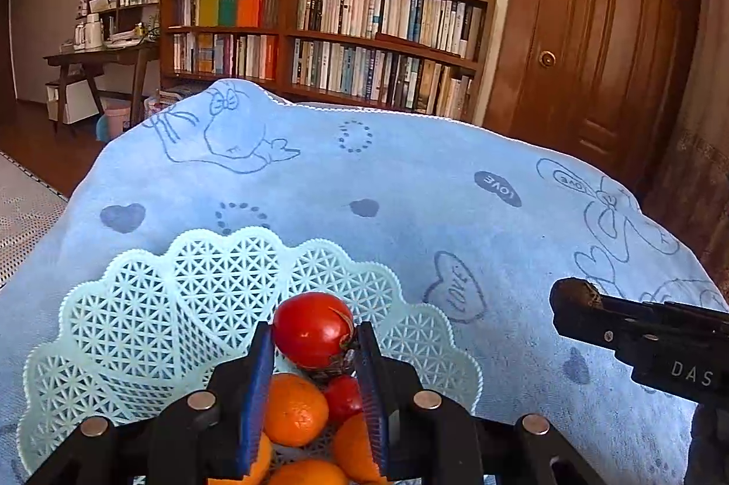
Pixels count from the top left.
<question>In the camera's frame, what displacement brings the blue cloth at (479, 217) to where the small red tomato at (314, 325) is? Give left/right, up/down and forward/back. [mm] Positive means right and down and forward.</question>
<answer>(-185, 55, -255)</answer>
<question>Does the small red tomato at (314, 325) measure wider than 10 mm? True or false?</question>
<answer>true</answer>
